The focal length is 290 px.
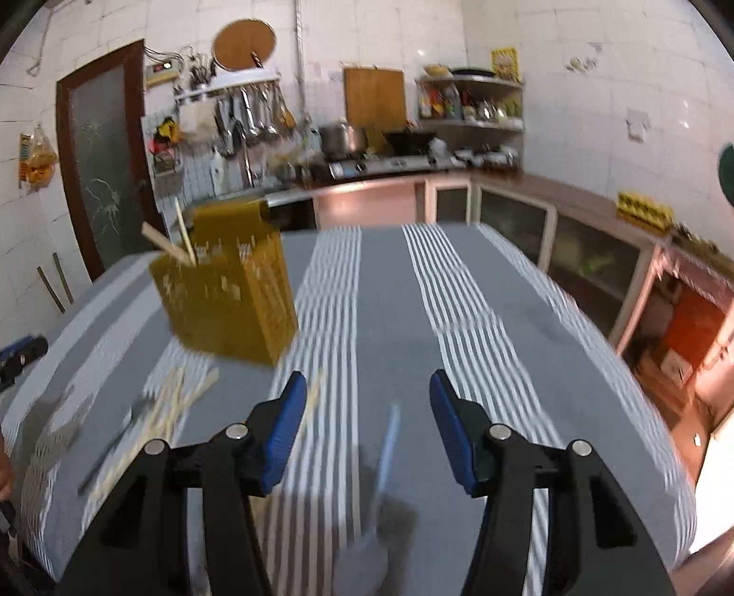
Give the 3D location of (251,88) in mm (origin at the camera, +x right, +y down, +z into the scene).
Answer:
(-622, -1139, 1191)

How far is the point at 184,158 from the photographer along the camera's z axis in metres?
1.258

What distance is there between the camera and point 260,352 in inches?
11.44

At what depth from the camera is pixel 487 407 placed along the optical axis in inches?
9.24

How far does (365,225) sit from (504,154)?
1.080 m

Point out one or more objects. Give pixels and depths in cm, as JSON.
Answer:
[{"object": "spoon", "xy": [374, 519], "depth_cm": 16.0}]

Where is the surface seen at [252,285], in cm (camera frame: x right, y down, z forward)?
(-10.5, -1.2, 25.4)

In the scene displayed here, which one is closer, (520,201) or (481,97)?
(520,201)

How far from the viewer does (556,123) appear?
50.63 inches

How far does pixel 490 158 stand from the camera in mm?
1574

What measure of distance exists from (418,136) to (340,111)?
532 millimetres

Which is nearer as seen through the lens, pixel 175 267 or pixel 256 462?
pixel 256 462

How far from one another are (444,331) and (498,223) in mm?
1358

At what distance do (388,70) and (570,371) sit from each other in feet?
6.504

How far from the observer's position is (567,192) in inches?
45.88

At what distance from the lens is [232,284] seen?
0.823ft

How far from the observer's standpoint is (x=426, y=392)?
261 mm

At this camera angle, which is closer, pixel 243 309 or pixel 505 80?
pixel 243 309
